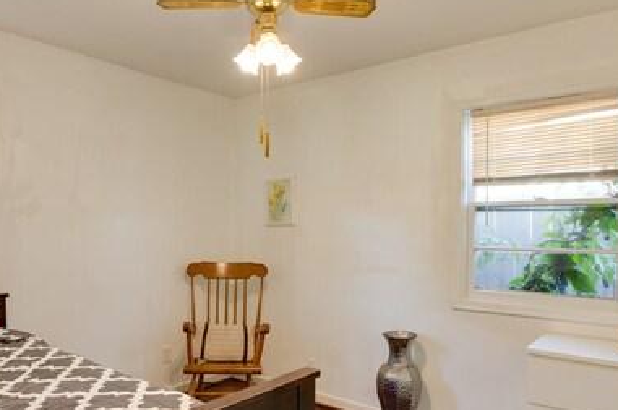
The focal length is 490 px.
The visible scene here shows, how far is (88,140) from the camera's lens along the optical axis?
3.15m

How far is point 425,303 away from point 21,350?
2.36 meters

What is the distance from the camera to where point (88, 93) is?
317 cm

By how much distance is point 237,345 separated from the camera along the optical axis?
3.53 metres

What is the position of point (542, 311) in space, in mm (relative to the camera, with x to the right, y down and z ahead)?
(1277, 599, 2874)

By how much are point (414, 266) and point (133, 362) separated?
209cm

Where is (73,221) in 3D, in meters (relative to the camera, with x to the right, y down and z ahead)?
(-1.55, 0.11, 3.05)

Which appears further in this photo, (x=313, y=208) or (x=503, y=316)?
(x=313, y=208)

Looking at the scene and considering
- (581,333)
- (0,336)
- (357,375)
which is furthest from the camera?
(357,375)

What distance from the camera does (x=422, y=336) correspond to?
3.24m

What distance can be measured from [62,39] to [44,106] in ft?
1.38

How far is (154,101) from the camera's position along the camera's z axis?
363 cm

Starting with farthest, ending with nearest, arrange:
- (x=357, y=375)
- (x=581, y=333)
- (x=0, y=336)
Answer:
(x=357, y=375) → (x=581, y=333) → (x=0, y=336)

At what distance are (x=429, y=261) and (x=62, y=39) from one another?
8.80 ft

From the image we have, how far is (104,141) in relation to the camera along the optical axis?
3259 mm

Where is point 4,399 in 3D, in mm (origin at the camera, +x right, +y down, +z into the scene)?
(-1023, 654, 1508)

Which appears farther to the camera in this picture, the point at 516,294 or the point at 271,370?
the point at 271,370

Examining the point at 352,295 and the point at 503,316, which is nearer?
the point at 503,316

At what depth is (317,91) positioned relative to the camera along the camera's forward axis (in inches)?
149

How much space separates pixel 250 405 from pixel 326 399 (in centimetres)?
253

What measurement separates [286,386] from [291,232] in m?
2.50

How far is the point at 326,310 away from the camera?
366 cm

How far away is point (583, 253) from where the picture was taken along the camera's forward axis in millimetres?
2868
